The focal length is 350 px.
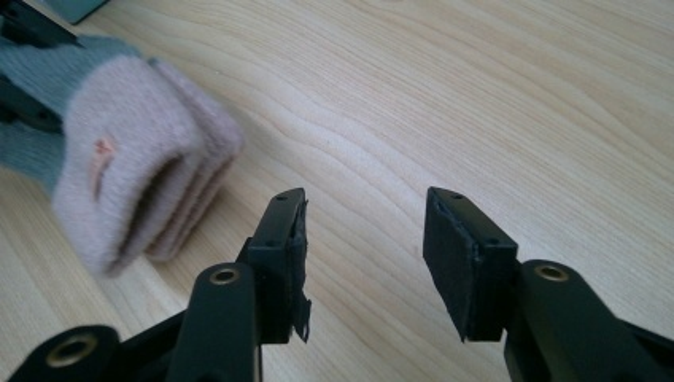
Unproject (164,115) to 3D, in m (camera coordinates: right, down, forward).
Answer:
(-0.066, -0.029, 0.133)

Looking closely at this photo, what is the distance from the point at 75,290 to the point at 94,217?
0.07 m

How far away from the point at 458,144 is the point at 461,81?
0.04 meters

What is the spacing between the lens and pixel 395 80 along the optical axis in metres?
0.21

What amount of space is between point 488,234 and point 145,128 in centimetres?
12.3

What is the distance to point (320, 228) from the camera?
0.17 meters

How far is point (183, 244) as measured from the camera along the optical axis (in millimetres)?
177

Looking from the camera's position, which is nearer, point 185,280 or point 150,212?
point 150,212

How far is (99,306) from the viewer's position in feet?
0.55

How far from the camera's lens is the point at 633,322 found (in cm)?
14.6

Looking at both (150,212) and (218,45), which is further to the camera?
(218,45)

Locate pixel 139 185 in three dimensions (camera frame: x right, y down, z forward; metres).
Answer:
(-0.073, -0.002, 0.127)

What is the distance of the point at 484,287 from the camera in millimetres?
71

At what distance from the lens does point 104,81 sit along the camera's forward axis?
0.14 m

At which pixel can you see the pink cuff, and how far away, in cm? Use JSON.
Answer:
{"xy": [127, 183], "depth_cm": 12.6}

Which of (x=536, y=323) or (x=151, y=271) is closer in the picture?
(x=536, y=323)

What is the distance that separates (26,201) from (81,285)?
6.9 centimetres

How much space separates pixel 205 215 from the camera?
18.3 cm
